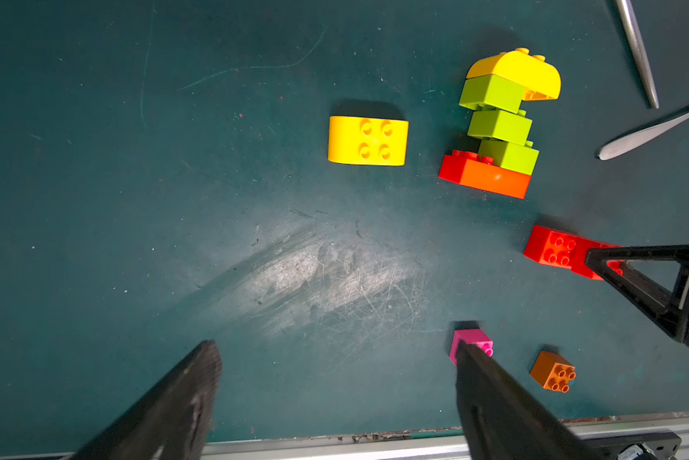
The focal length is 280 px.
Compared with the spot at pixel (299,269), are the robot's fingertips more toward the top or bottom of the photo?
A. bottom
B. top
A
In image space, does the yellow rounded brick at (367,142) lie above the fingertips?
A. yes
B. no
A
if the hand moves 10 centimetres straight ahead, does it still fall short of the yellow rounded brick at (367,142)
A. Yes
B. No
A
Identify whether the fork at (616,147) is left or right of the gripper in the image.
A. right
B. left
A
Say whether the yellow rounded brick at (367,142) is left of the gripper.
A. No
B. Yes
A
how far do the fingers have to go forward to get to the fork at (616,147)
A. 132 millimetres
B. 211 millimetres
B
